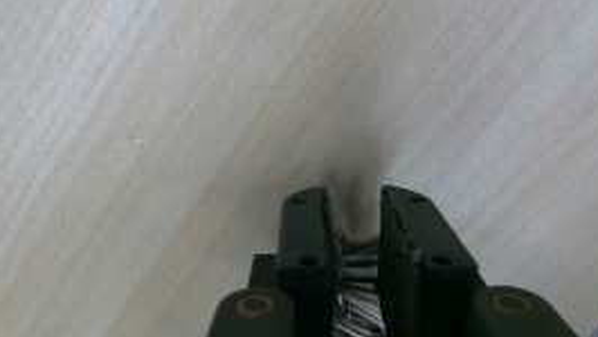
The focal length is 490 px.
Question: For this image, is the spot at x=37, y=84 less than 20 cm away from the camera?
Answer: yes

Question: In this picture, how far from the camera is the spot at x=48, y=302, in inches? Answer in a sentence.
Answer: The camera is separated from the spot at x=48, y=302 by 4.9 in.

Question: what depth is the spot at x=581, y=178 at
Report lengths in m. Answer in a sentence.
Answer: The spot at x=581, y=178 appears at a camera distance of 0.119 m.

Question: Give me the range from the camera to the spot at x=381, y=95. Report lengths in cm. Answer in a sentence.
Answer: From the lens, the spot at x=381, y=95 is about 11.0 cm away.

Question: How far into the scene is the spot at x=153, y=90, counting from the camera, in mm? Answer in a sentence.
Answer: From the viewpoint of this photo, the spot at x=153, y=90 is 108 mm away.

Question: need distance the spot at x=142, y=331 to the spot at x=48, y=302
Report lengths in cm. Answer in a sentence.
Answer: Between the spot at x=142, y=331 and the spot at x=48, y=302, the distance is 2.4 cm.

